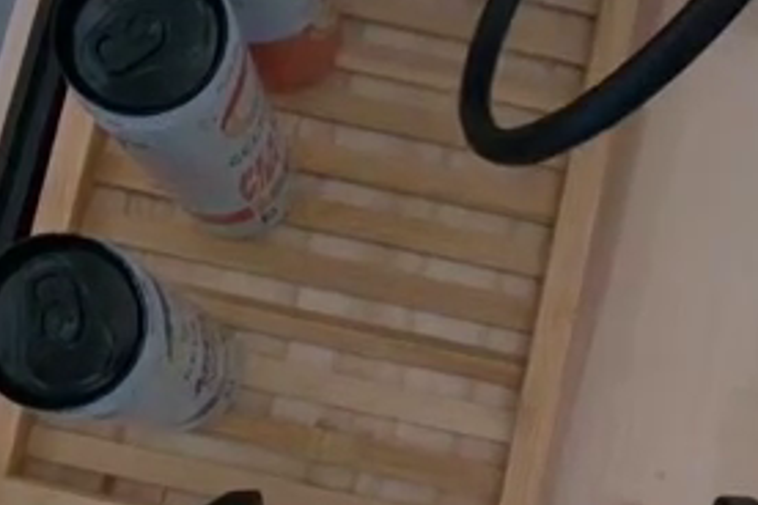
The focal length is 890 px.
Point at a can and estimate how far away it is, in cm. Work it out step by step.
Position in the image: (97, 349)
Opposite edges: (93, 419), (113, 247)
Size in the image = sqrt((113 - 93)**2 + (419 - 247)**2) = 173 px
Physical size ~ 5.2 cm
Depth = focal length * physical size / size in the image = 890 * 5.2 / 173 = 26.8 cm
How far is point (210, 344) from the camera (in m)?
0.350
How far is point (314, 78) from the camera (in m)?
0.426
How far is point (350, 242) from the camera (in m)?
0.429
